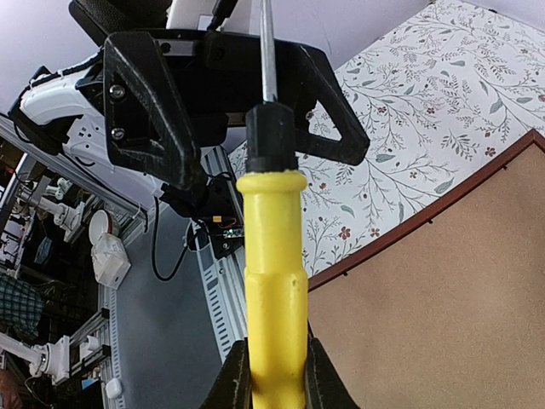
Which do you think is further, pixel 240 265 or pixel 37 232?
pixel 37 232

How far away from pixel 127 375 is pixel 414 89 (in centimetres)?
84.6

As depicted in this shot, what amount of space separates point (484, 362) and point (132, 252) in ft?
2.662

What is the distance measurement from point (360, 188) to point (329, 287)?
15.7cm

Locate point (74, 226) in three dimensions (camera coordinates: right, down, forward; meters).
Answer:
(-0.900, 0.104, 1.099)

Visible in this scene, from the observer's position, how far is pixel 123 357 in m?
0.565

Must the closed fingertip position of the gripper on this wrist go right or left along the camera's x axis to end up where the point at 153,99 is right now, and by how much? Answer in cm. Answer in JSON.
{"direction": "left", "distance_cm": 4.2}

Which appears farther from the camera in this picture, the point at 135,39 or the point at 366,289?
the point at 366,289

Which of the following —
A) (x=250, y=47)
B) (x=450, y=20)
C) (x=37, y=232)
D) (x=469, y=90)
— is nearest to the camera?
(x=250, y=47)

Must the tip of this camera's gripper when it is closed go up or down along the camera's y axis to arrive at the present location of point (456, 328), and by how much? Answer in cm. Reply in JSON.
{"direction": "down", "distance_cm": 8.8}

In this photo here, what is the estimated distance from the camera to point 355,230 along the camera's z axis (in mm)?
407

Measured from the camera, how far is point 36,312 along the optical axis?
173.2 centimetres

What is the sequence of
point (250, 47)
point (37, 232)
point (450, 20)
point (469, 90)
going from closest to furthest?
point (250, 47) < point (469, 90) < point (450, 20) < point (37, 232)

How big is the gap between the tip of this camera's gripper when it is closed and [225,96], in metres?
0.140

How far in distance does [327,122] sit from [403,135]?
0.530 feet

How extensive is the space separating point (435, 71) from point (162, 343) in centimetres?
75.2

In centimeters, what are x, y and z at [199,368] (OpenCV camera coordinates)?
(-12.8, 28.6, 43.7)

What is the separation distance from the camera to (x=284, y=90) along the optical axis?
6.62 inches

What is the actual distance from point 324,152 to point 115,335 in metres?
0.739

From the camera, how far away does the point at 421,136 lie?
0.409 m

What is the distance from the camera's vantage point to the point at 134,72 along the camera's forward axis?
93 millimetres

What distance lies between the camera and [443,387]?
0.237 meters

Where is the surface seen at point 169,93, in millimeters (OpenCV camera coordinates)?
(-36, -38, 91)

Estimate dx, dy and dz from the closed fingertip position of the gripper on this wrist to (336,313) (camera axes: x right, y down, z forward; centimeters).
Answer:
(8.1, 9.2, 26.3)

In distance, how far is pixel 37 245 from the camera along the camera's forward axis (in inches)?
101.83

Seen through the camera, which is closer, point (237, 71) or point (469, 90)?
point (237, 71)

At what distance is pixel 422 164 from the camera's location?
15.28 inches
